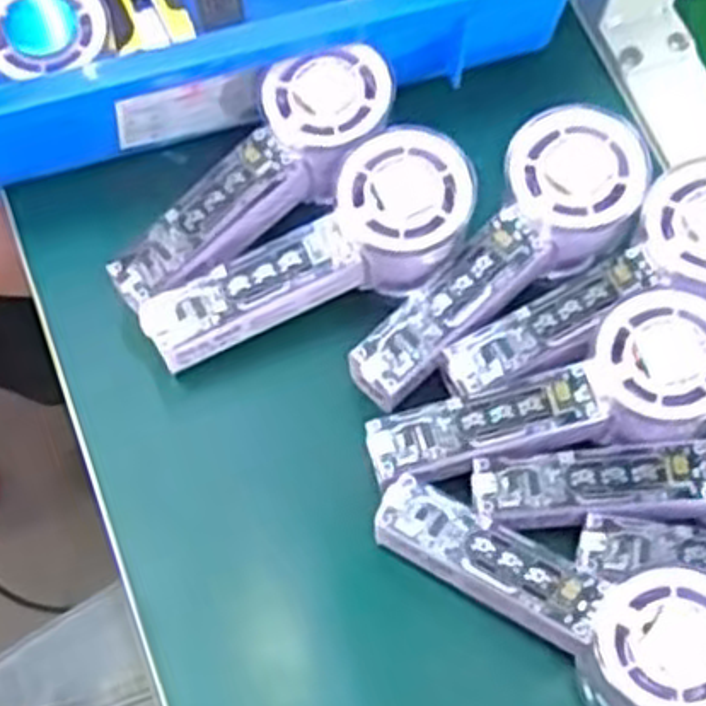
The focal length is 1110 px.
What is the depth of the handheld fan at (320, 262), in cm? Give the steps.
Edges: (168, 372), (466, 157)
True span ≈ 15.7 cm
Apparent span = √((466 - 168)² + (372 - 157)²) = 367 px
Distance = focal length · true span / apparent span = 1110 · 15.7 / 367 = 47.5 cm
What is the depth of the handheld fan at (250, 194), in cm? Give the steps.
Edges: (351, 45), (136, 312)
True span ≈ 15.0 cm
Apparent span = √((351 - 136)² + (312 - 45)²) = 343 px
Distance = focal length · true span / apparent span = 1110 · 15.0 / 343 = 48.5 cm
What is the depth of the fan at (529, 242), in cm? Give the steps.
Edges: (613, 114), (388, 412)
True span ≈ 15.9 cm
Apparent span = √((613 - 388)² + (412 - 114)²) = 373 px
Distance = focal length · true span / apparent span = 1110 · 15.9 / 373 = 47.3 cm
